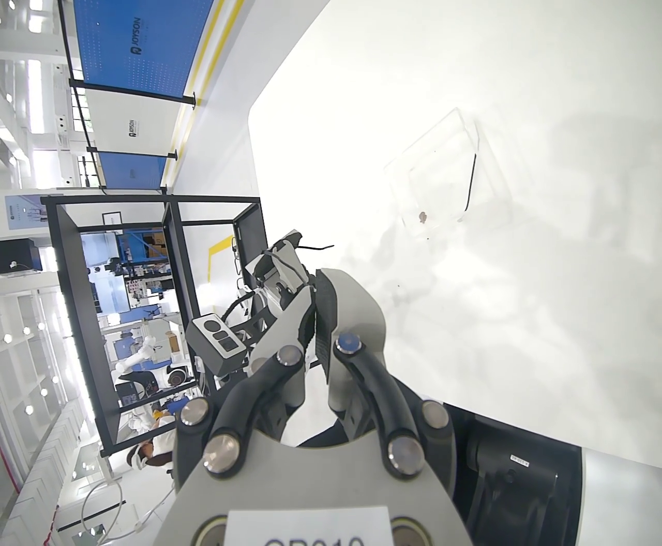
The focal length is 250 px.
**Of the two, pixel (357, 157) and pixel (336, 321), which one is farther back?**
pixel (357, 157)

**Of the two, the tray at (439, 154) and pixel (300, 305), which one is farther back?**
the tray at (439, 154)

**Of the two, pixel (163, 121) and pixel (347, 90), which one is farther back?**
pixel (163, 121)

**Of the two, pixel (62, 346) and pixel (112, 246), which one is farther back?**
pixel (62, 346)

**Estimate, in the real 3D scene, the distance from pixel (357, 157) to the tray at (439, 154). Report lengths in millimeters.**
approximately 132 mm

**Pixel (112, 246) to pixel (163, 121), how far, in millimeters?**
approximately 1631 mm

